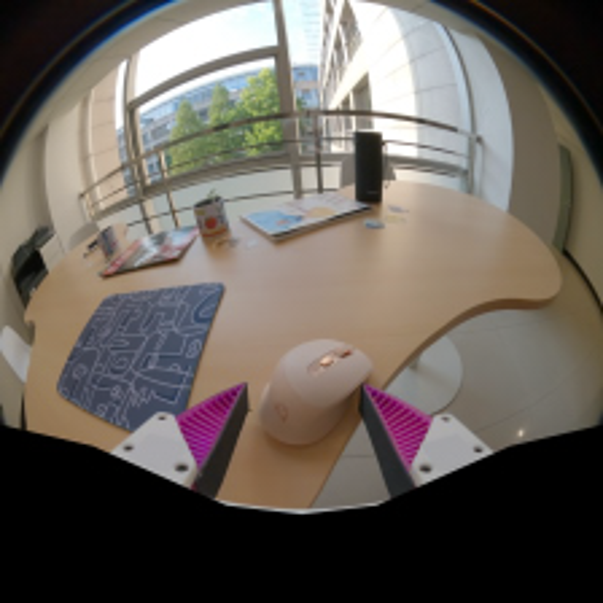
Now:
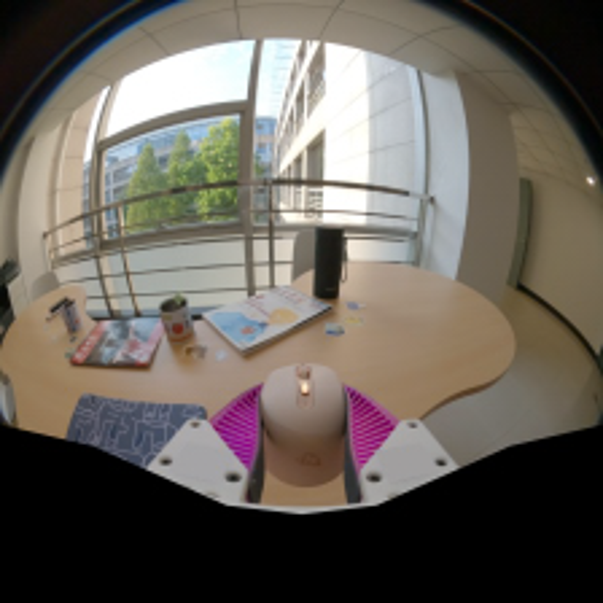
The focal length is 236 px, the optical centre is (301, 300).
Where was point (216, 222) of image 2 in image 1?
[262, 154]
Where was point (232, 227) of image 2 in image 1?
[279, 158]
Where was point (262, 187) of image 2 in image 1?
[306, 118]
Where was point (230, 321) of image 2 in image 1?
[266, 217]
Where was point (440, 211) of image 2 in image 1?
[488, 151]
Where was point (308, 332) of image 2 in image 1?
[346, 225]
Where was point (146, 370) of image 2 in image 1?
[175, 263]
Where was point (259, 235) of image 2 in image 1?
[307, 163]
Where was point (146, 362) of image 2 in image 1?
[176, 256]
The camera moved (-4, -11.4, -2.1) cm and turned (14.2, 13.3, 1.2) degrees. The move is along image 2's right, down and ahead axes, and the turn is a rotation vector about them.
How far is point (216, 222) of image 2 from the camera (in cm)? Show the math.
In image 1: (262, 154)
Lens distortion: too large to triangulate
Depth ~ 172.1 cm
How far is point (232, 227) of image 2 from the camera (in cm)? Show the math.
In image 1: (279, 158)
Lens distortion: too large to triangulate
Depth ~ 175.7 cm
